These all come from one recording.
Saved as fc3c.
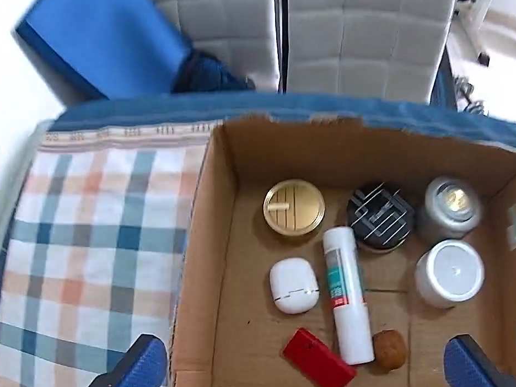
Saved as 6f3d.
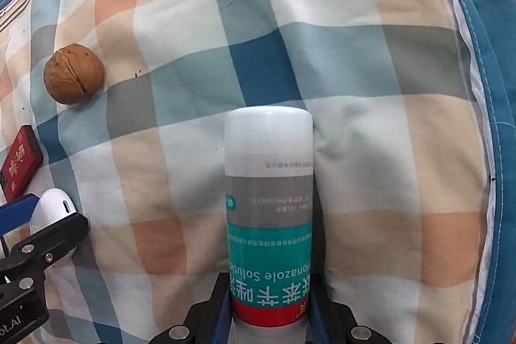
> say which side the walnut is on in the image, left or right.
Left.
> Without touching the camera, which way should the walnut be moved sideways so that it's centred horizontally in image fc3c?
Left.
